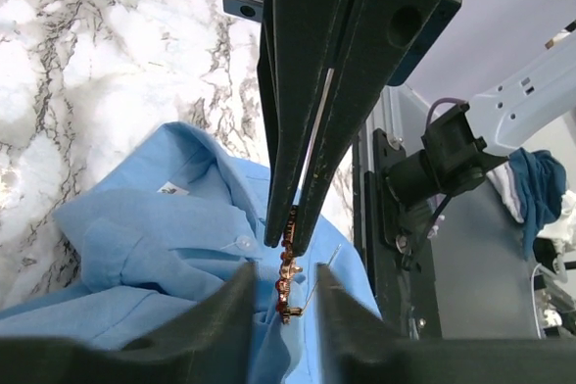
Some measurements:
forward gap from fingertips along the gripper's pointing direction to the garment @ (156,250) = 1.8 centimeters
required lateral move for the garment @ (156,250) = left
